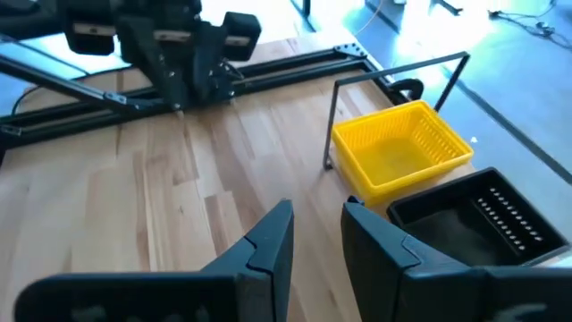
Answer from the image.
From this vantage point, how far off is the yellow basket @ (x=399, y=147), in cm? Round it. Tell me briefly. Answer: Relative to the camera, the yellow basket @ (x=399, y=147) sits at a depth of 49cm.
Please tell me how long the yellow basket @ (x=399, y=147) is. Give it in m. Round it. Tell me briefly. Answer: End to end, the yellow basket @ (x=399, y=147) spans about 0.16m.
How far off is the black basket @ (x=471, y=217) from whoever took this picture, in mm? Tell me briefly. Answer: Seen from the camera, the black basket @ (x=471, y=217) lies at a depth of 430mm.
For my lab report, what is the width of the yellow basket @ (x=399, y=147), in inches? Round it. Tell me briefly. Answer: The width across the yellow basket @ (x=399, y=147) works out to 4in.
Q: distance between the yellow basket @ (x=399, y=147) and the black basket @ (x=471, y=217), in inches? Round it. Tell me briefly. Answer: Going straight from the yellow basket @ (x=399, y=147) to the black basket @ (x=471, y=217) covers 6in.
